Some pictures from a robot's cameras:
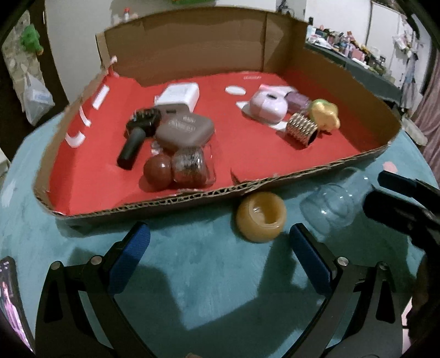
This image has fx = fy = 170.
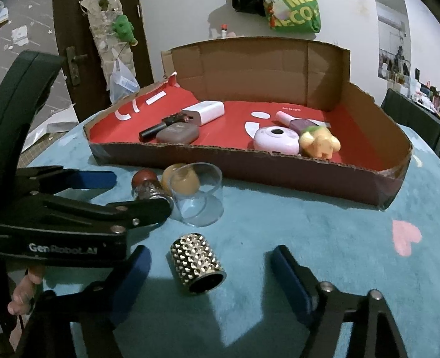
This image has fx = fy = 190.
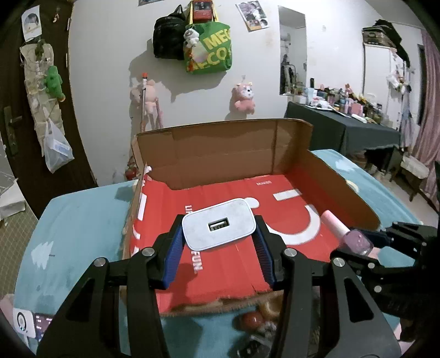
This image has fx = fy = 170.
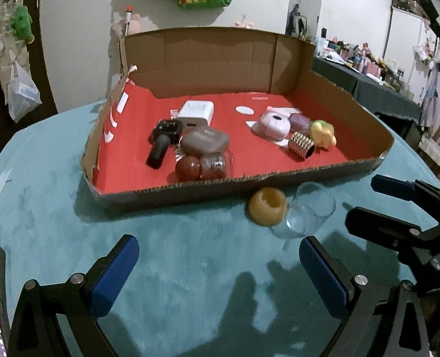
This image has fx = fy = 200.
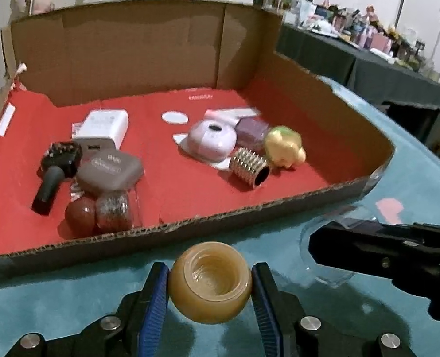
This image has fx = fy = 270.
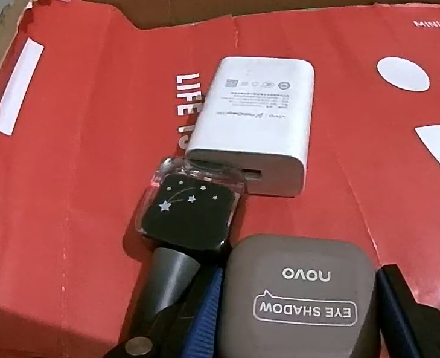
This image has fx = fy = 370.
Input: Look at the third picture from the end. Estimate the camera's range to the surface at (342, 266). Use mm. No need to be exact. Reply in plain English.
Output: Approximately 72mm.
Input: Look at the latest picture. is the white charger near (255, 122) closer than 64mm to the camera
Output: No.
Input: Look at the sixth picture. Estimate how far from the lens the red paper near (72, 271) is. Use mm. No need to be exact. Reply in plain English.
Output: I'd say 124mm.
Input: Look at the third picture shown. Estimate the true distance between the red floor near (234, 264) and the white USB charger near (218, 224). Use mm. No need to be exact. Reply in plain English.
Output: Estimated: 147mm.
